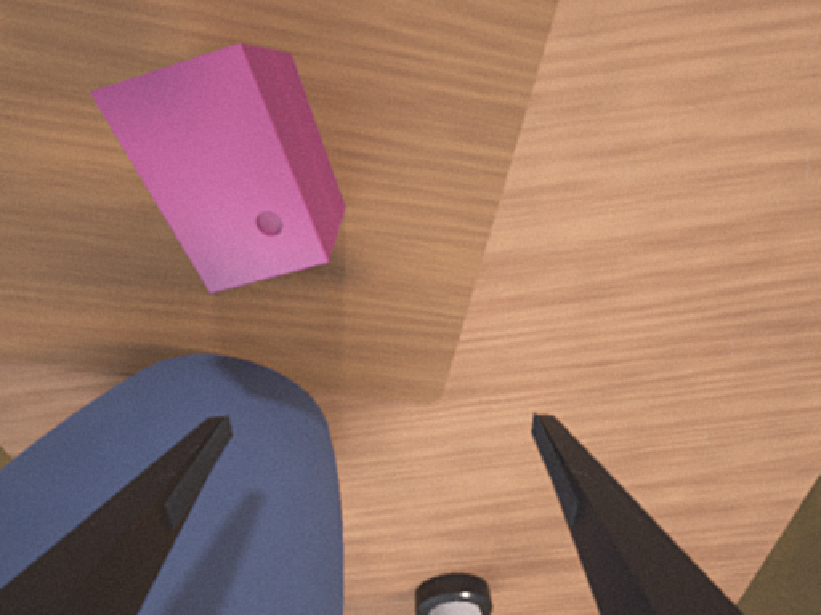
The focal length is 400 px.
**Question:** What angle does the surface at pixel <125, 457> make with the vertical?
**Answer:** Approximately 5°.

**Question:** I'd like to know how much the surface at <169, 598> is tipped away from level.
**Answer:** Approximately 89°.

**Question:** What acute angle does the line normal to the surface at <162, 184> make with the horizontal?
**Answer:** Approximately 90°.

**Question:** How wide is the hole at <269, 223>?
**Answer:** Approximately 1 centimeter.

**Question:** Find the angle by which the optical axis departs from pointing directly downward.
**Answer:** Approximately 31°.

